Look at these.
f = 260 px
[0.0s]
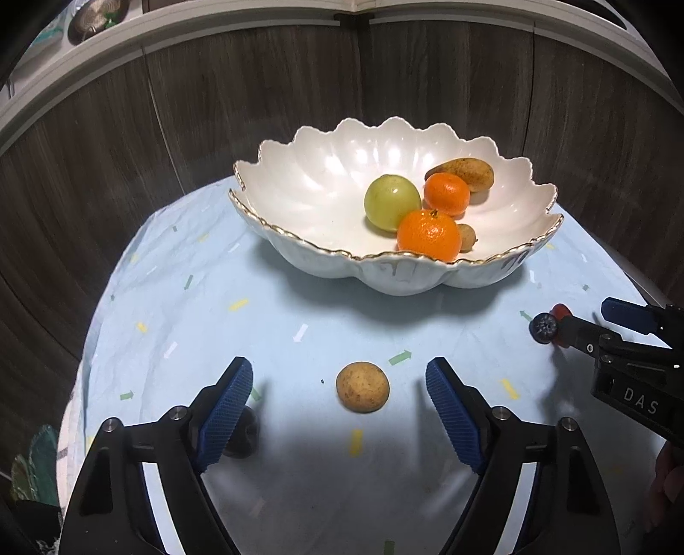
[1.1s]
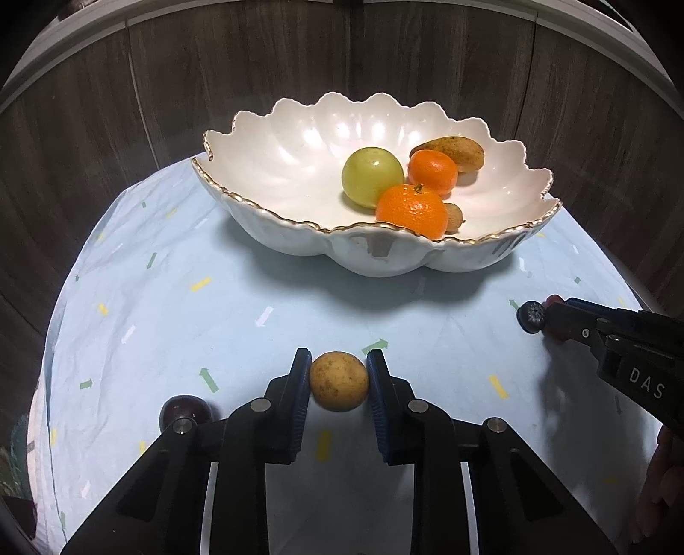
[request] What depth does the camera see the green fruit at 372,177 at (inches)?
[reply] Maybe 6.8 in.
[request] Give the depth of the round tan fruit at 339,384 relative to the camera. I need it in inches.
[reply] Its depth is about 4.0 in.
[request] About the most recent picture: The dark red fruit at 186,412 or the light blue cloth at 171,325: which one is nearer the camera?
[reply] Should be the dark red fruit.
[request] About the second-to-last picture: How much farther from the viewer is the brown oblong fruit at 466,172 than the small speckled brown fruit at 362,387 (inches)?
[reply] Roughly 3.9 in farther from the camera.
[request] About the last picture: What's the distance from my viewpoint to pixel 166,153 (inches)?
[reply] The camera is 12.7 in from pixel 166,153.
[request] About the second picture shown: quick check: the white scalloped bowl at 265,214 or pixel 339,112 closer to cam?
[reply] The white scalloped bowl at 265,214 is closest.
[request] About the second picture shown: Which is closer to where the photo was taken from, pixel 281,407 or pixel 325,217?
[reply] Looks like pixel 281,407.
